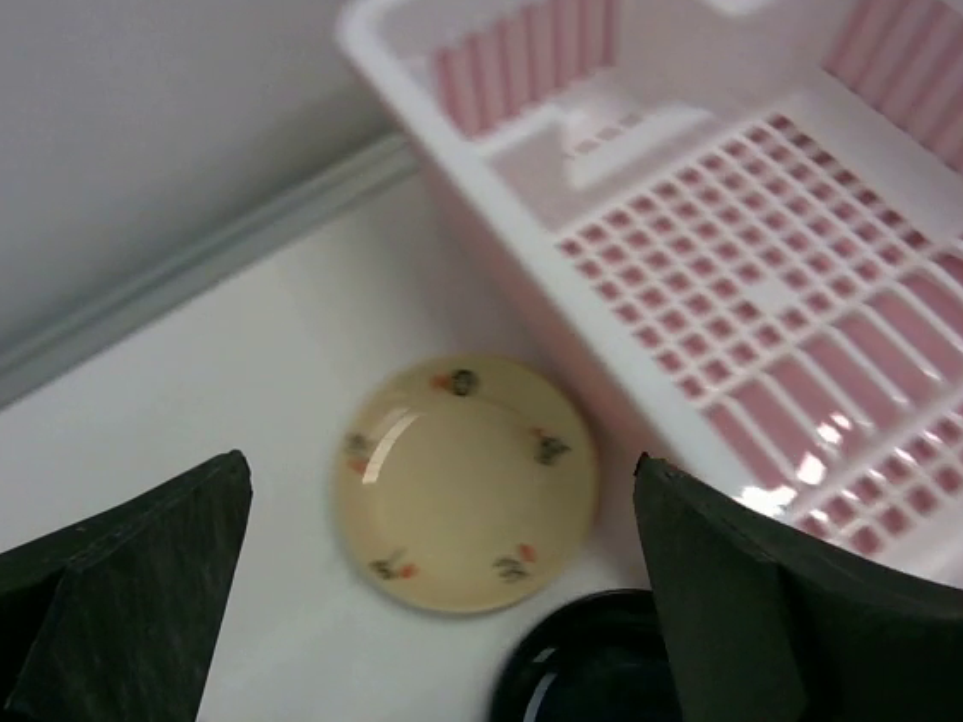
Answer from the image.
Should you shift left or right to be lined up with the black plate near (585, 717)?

right

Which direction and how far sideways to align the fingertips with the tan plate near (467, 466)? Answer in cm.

0.6 cm to the right

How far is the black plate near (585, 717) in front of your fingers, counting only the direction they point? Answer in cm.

0.7 cm

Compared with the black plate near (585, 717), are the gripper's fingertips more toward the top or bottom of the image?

top

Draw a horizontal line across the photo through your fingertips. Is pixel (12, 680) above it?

no

